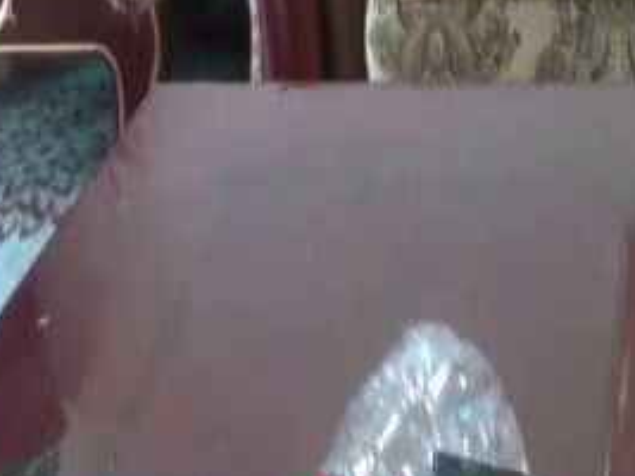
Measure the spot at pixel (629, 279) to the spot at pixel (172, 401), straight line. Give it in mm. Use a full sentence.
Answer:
The spot at pixel (629, 279) and the spot at pixel (172, 401) are 196 millimetres apart.
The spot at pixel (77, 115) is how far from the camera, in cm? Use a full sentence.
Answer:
From the viewpoint of this photo, the spot at pixel (77, 115) is 165.6 centimetres away.
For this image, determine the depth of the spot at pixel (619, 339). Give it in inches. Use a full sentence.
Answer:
The distance from the camera to the spot at pixel (619, 339) is 12.7 inches.
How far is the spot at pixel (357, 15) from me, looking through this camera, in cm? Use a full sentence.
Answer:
The range from the camera to the spot at pixel (357, 15) is 94.8 centimetres.
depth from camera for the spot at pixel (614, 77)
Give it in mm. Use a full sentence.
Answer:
In camera coordinates, the spot at pixel (614, 77) has a depth of 854 millimetres.
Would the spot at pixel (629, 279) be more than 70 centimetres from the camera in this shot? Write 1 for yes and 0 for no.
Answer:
0
